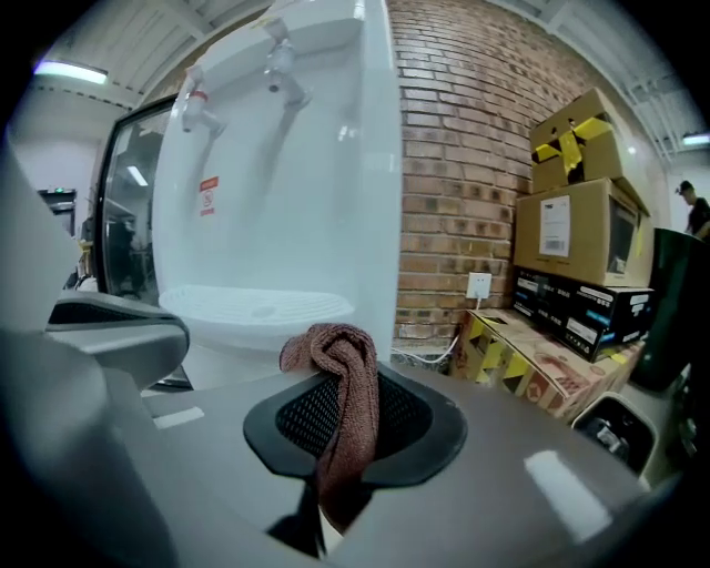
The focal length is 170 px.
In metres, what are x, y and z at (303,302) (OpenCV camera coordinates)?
(-0.043, 0.017, 0.130)

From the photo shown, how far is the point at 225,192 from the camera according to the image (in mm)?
137

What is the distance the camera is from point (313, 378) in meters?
0.077

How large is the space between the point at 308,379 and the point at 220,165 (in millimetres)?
224

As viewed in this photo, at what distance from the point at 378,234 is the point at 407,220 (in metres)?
0.436

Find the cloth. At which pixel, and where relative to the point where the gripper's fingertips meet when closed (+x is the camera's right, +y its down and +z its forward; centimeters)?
(340, 356), offset (-0.2, -1.3, -2.3)

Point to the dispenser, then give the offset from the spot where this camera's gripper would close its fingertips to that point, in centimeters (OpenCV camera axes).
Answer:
(298, 166), offset (-4.4, -15.2, 1.9)

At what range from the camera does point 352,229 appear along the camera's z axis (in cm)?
12.8

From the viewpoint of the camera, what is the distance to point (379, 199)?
3.96 inches

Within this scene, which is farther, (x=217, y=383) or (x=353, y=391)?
(x=217, y=383)

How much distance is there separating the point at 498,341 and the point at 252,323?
18.57 inches

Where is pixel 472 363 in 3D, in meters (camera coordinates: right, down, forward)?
(0.342, 0.247, 0.414)

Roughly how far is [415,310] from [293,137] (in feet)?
1.790

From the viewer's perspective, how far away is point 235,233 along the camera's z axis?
14.4 cm

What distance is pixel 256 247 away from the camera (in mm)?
144

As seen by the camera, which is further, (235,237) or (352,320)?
(235,237)

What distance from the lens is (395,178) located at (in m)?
0.096

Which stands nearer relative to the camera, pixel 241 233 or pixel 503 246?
pixel 241 233

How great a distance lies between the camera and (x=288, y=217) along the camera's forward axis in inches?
5.32
